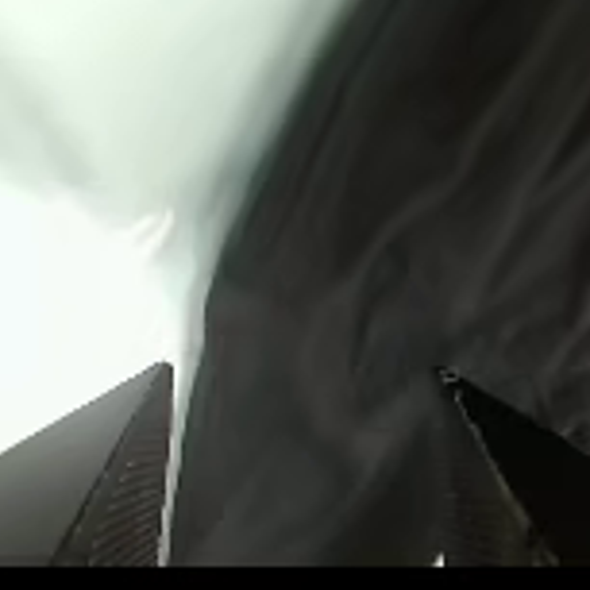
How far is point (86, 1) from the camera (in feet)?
0.504

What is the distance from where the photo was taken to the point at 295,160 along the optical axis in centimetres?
21.1

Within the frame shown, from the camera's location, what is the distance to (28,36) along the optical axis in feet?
0.499

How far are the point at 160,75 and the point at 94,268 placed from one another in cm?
4.6

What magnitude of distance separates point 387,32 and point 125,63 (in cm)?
6.3

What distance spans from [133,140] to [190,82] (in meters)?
0.016

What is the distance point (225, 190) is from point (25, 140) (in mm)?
51

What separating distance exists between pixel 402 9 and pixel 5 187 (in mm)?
91

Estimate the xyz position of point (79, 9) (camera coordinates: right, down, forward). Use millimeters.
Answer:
(-36, -48, 154)

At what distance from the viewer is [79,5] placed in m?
0.153

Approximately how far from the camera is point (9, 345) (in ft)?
0.648

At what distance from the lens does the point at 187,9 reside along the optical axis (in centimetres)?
16.6

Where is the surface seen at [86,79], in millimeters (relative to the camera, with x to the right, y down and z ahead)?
(-37, -38, 164)

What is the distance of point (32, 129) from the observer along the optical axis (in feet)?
0.541

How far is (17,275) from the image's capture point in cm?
18.6

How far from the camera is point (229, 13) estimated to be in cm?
17.2

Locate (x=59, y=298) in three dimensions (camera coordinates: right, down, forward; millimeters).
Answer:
(-49, 1, 197)

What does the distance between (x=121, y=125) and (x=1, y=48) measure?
3.0 cm
